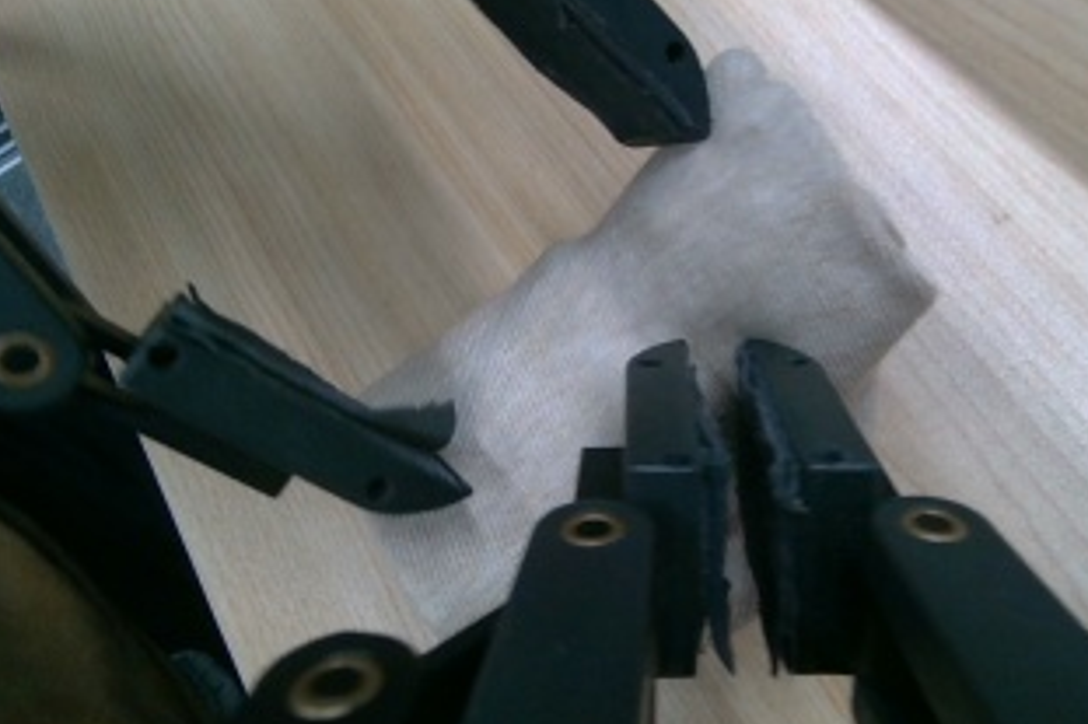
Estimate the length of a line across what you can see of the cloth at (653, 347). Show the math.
Actual size ≈ 8.4 cm
Endpoints: (407, 583), (842, 167)
Apparent size = √((842 - 407)² + (583 - 167)²) = 602 px
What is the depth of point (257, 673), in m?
0.133
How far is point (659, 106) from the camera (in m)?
0.100
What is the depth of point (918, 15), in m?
0.156
